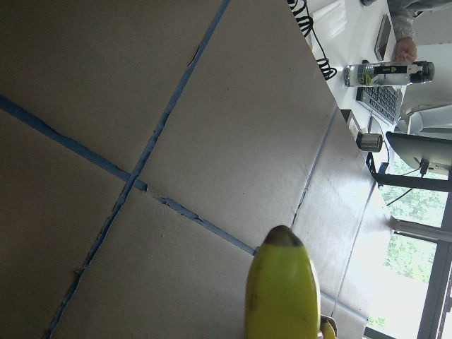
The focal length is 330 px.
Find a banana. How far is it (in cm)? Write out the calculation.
Position in the image: (283, 294)
Edges: (246, 282), (316, 282)
Size in pixels = 316 − 246 = 70 px
Physical size ≈ 3.2 cm
Distance from the camera = focal length × physical size / size in pixels = 330 × 3.2 / 70 = 15.1 cm
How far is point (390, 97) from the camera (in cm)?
133.6
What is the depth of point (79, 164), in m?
0.326
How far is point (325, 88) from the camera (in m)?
0.706
